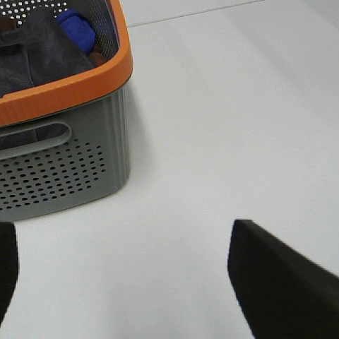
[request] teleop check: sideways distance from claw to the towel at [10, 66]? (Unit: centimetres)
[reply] left: 15.0 centimetres
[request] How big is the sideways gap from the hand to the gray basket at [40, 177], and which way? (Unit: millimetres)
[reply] left: 84 millimetres
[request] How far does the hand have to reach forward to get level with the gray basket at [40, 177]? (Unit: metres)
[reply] 0.234 metres
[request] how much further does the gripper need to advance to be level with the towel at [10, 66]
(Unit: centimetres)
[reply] 39.8 centimetres
